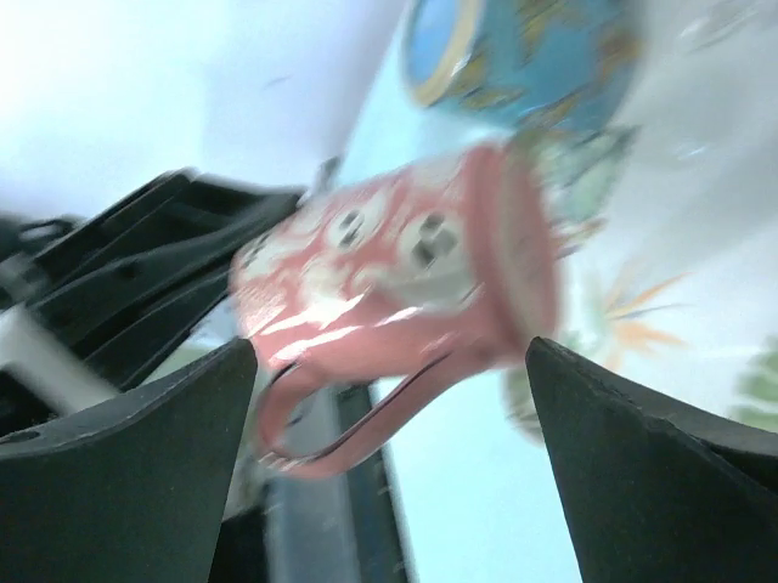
With a horizontal ruler's zero at the left edge of the photo, which has the smaller reading, the pink mug at (415, 272) or the mug handle?
=> the mug handle
To have a horizontal scan of the image reach the blue butterfly mug at (514, 63) before the mug handle, should it begin at the left or right edge?
=> right
Would the blue butterfly mug at (514, 63) need a longer hook than the pink mug at (415, 272) to pull it in to the camera?
=> yes
Suppose the picture is rotated 180 degrees. Which side of the gripper would the blue butterfly mug at (514, 63) then be on, right or left?
=> left
Cropping in from just one edge, from which edge, top or bottom, would the mug handle survive longer than the pink mug at (415, 272)?
=> top
Towing the pink mug at (415, 272) and the blue butterfly mug at (514, 63) away from the lens together, is the pink mug at (415, 272) the trailing one?
=> yes
